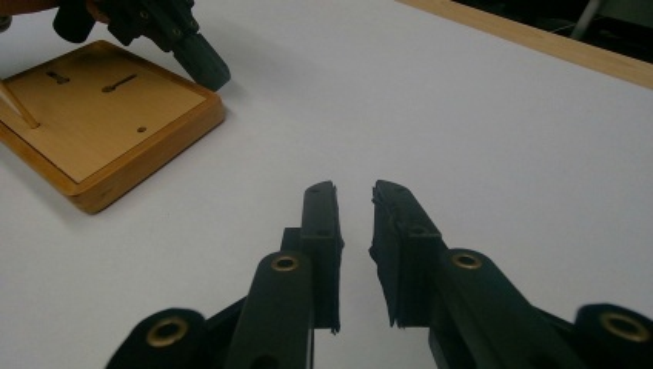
Input: From where this photo was taken, how far away is the board at [99, 108] (mm)? Digits only.
Output: 244
Input: Which one's nearer, the thin peg at [16, 105] or pixel [333, 257]?
Output: pixel [333, 257]
Input: Pixel [493, 189] or pixel [211, 85], farther from camera?
Output: pixel [211, 85]
Input: How far away from the viewer does pixel [502, 252] sit (mm)? Digits only.
Output: 190
Input: From this vantage point, how far off is pixel [68, 205] (mm)? Digits only.
Output: 212
Input: Estimate the camera's range to pixel [385, 139]. [mm] Digits only.
Output: 248
Input: The thin peg at [16, 105] is how far from the board at [99, 108] (mm)? Digits only.
Output: 53
Input: Looking at this photo, what's the depth of pixel [71, 109] (mm)? Digits only.
Output: 244
